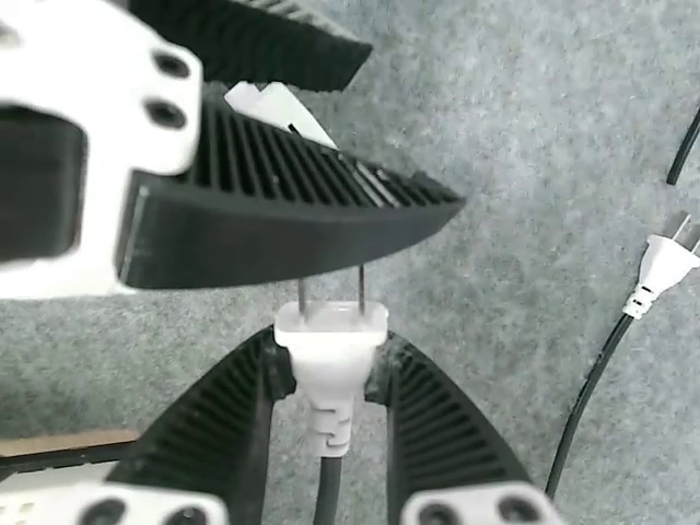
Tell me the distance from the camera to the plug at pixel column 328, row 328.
Maybe 119 mm.

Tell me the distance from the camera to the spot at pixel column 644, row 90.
Maybe 238 mm.

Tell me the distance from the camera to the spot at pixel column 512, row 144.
Maybe 224 mm.

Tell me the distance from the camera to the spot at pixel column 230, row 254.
Maybe 77 mm.

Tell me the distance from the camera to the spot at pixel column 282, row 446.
Maybe 234 mm.

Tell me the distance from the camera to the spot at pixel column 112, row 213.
Maybe 68 mm.

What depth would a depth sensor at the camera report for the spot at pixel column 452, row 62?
I'd say 218 mm.

